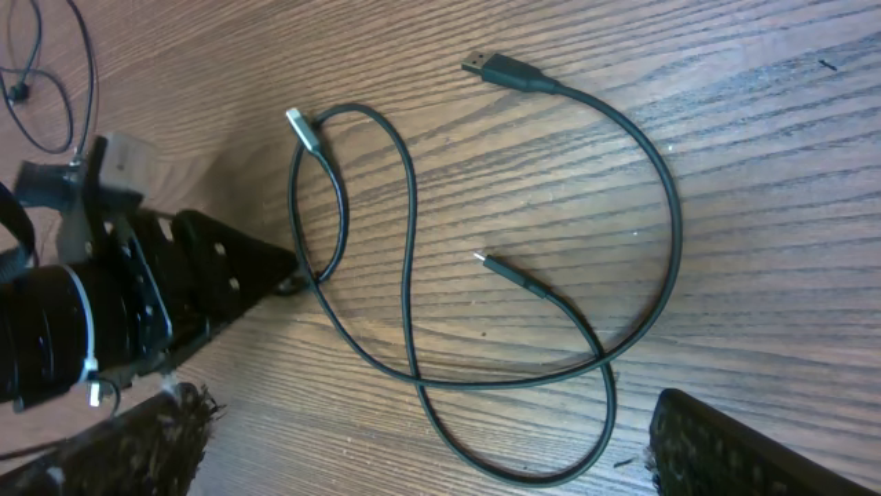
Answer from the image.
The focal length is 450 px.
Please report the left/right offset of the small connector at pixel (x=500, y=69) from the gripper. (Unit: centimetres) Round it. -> 3 to the right
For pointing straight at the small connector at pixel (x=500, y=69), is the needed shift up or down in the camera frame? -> up
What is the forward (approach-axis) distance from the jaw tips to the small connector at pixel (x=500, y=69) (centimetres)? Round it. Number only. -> 16
